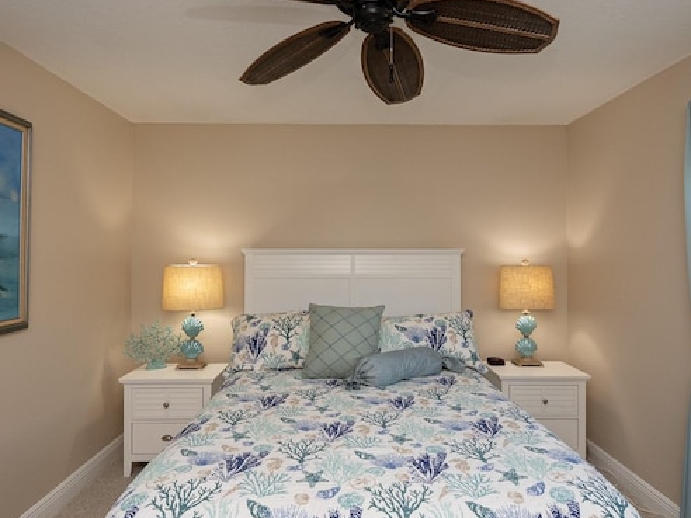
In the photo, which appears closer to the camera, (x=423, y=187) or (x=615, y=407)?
(x=615, y=407)

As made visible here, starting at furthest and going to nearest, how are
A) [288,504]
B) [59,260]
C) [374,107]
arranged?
[374,107], [59,260], [288,504]

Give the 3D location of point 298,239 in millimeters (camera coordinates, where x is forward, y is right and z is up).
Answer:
(3691, -366, 154)

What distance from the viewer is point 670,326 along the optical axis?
2.61 meters

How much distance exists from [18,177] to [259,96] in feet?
4.74

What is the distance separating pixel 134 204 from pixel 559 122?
11.0 feet

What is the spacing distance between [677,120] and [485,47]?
1592 mm

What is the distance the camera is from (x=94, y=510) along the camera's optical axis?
2.76 metres

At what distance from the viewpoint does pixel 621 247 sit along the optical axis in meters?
3.04

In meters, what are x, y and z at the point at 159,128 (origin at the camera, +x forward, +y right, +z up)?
(3.69, -1.45, 1.02)

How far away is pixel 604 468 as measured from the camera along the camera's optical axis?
3.23m

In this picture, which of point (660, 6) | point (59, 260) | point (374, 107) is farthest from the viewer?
point (374, 107)

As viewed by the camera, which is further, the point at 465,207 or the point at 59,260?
the point at 465,207

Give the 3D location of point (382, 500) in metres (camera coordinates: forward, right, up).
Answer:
(1.45, 0.11, -0.74)

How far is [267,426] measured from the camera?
6.59 feet

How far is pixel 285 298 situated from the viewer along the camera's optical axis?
3601 mm

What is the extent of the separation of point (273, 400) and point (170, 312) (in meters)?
1.68

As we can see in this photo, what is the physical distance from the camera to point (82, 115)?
9.89 ft

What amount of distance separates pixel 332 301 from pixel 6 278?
2025 mm

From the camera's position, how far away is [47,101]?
105 inches

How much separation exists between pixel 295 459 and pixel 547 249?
9.19 feet

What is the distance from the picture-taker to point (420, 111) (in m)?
3.38
